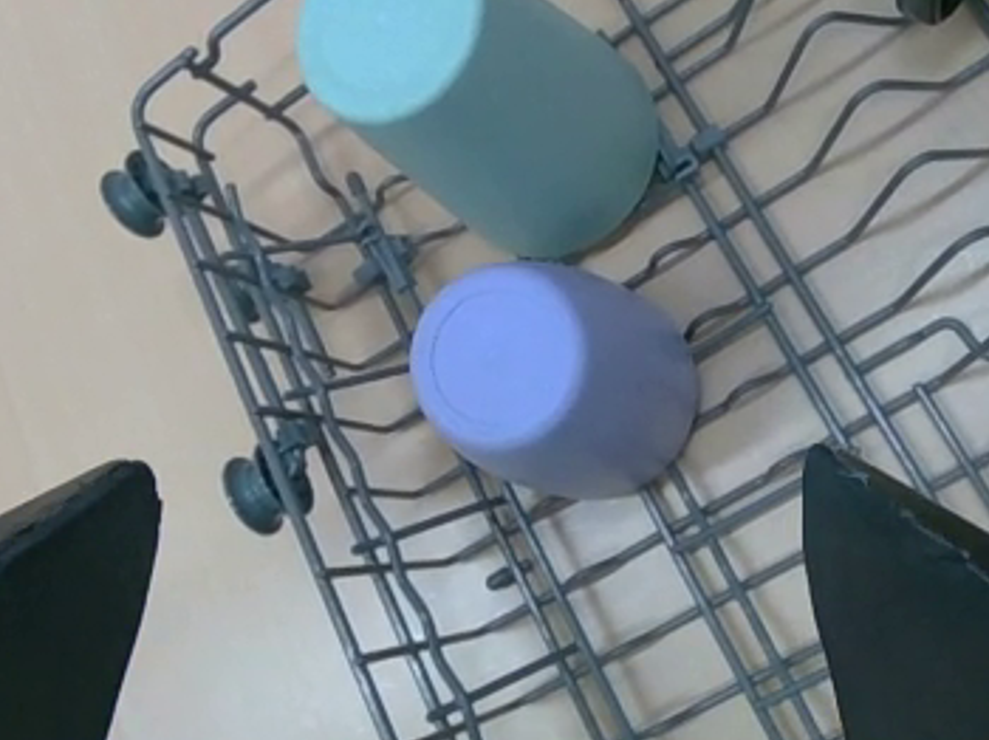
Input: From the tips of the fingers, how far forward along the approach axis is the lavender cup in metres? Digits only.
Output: 0.10
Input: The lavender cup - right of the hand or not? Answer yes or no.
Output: yes
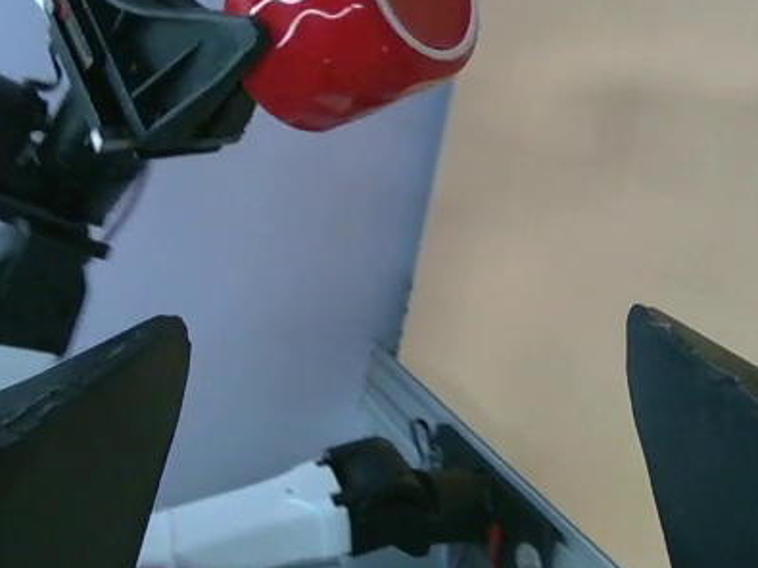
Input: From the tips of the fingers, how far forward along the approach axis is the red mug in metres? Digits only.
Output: 0.18
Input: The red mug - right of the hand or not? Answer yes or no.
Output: no
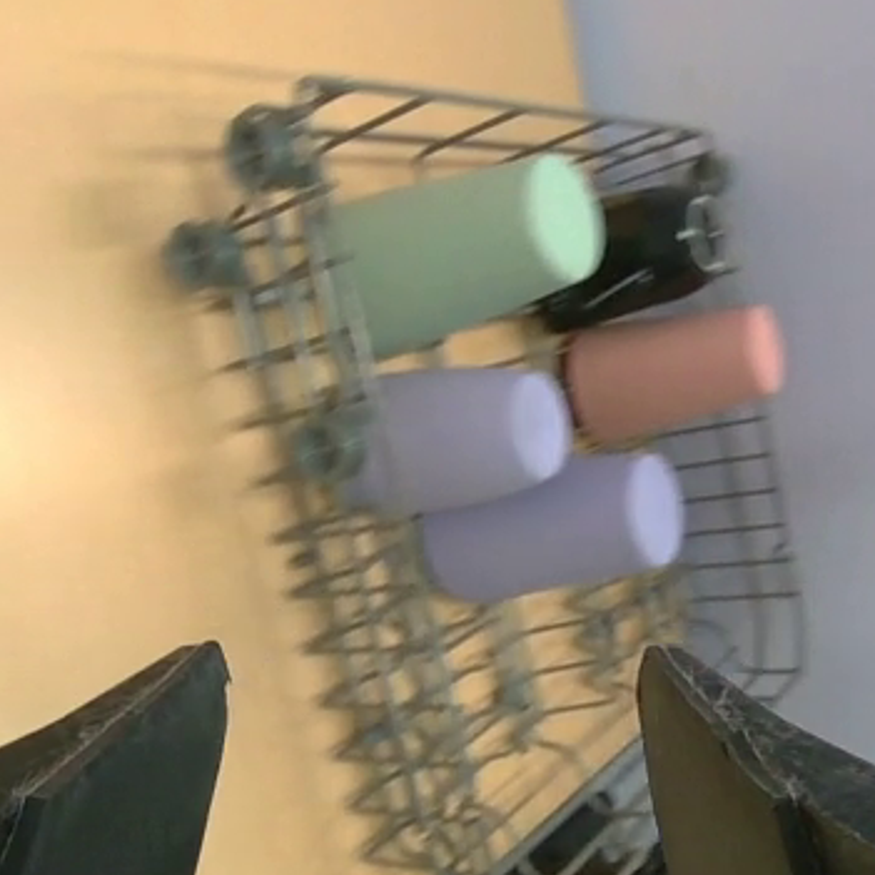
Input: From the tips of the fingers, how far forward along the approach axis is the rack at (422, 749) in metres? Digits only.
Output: 0.19
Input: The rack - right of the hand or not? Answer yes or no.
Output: no
